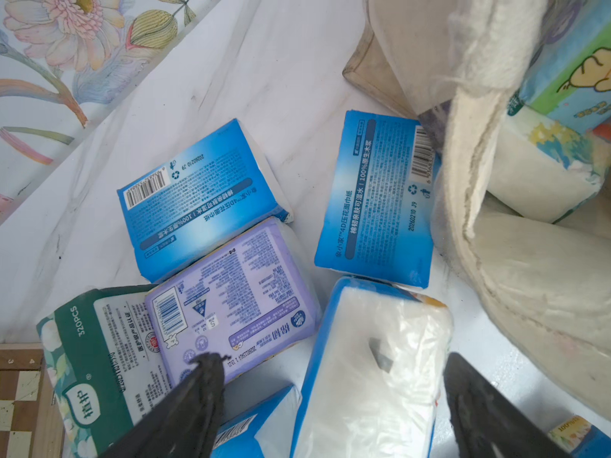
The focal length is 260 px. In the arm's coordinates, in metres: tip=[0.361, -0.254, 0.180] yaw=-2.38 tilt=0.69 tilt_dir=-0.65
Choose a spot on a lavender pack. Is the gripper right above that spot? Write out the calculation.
Lavender pack: at (233, 293)
Going straight down, the gripper lands at: (355, 313)
Offset right in the image ≈ -0.100 m
Offset up in the image ≈ 0.020 m
Image right, in the arm's axes = (cos(yaw), sin(yaw)) = (cos(-2.38), sin(-2.38)) = (-0.724, -0.690)
Image up, in the arm's axes = (-sin(yaw), cos(yaw)) = (0.690, -0.724)
Move = offset right * image right + offset up * image up = -0.100 * (-0.724, -0.690) + 0.020 * (0.690, -0.724) = (0.086, 0.055) m
Target = tip + move = (0.361, -0.254) + (0.086, 0.055) = (0.447, -0.199) m
Length of the move = sqrt(0.086^2 + 0.055^2) = 0.102 m
Lined up (within 0.02 m)? 0.102 >= 0.02, so no
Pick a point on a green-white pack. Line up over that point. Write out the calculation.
Green-white pack: at (90, 357)
Going straight down, the gripper lands at: (355, 313)
Offset right in the image ≈ -0.187 m
Offset up in the image ≈ -0.021 m
Image right, in the arm's axes = (cos(yaw), sin(yaw)) = (cos(-2.38), sin(-2.38)) = (-0.724, -0.690)
Image up, in the arm's axes = (-sin(yaw), cos(yaw)) = (0.690, -0.724)
Move = offset right * image right + offset up * image up = -0.187 * (-0.724, -0.690) + (-0.021) * (0.690, -0.724) = (0.121, 0.144) m
Target = tip + move = (0.361, -0.254) + (0.121, 0.144) = (0.482, -0.110) m
Length of the move = sqrt(0.121^2 + 0.144^2) = 0.188 m
Already lined up (within 0.02 m)? 0.188 >= 0.02, so no
